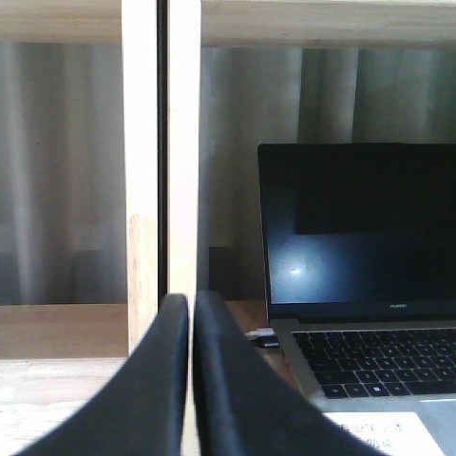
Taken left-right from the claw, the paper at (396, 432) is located 16.2 cm to the right.
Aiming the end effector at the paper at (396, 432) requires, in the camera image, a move down.
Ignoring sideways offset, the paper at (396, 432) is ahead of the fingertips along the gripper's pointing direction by 17.2 cm.
